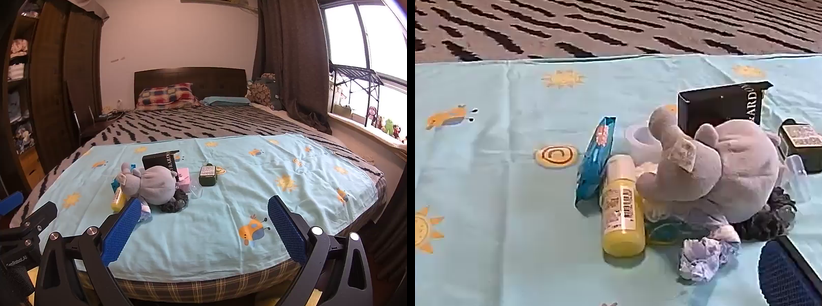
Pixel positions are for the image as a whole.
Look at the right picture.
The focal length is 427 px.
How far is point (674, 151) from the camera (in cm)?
27.2
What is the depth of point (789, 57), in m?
0.70
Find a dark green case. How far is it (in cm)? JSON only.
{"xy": [805, 143], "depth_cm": 38.9}
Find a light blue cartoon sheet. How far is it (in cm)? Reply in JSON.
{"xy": [464, 230], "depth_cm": 32.4}
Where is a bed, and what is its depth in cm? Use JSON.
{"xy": [623, 8], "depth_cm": 103.4}
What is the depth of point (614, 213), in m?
0.30
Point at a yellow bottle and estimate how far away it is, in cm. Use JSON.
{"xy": [623, 213], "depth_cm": 30.0}
